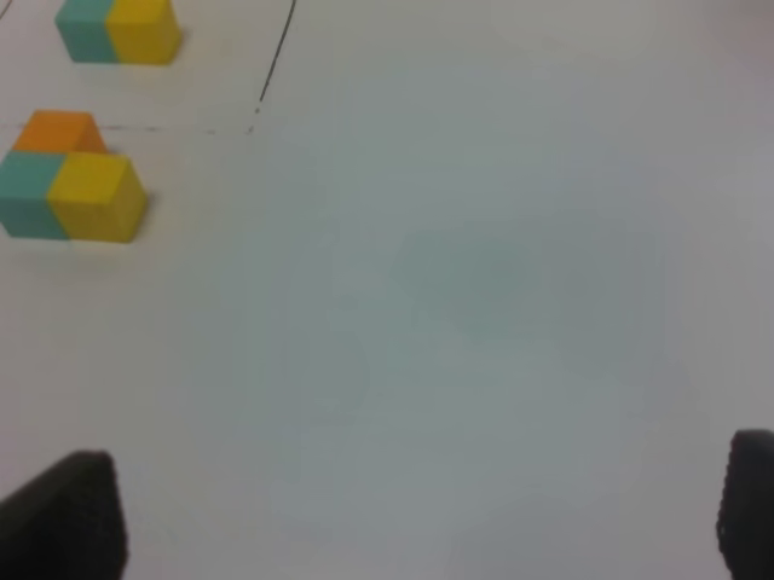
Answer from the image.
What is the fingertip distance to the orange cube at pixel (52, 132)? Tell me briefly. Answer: 43.2 centimeters away.
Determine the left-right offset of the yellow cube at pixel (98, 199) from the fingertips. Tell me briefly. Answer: Maybe 17.2 centimeters to the left.
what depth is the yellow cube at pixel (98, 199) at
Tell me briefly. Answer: Roughly 43.3 centimeters.
